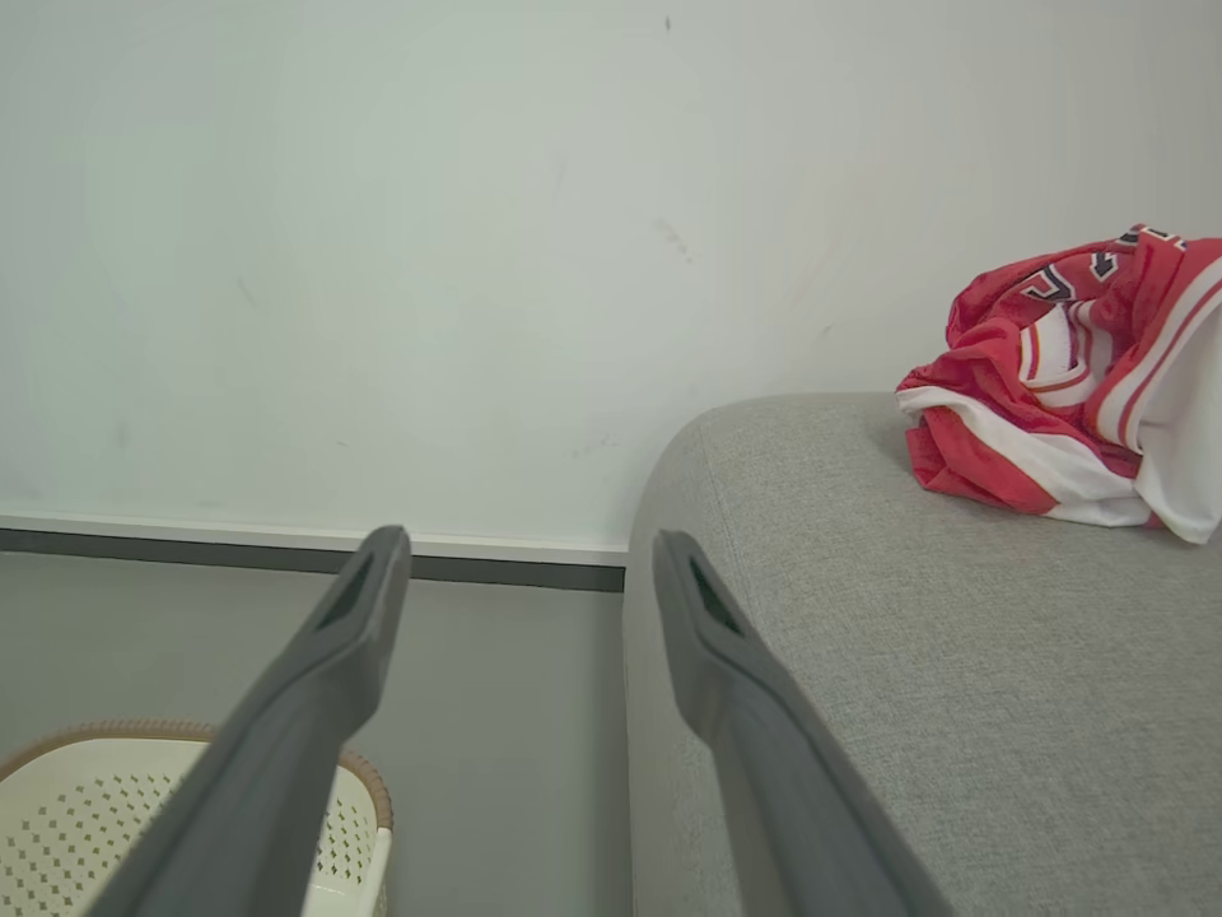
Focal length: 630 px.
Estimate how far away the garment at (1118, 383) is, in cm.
28.9
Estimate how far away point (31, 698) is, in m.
0.62
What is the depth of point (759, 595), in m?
0.31
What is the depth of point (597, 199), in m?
0.54
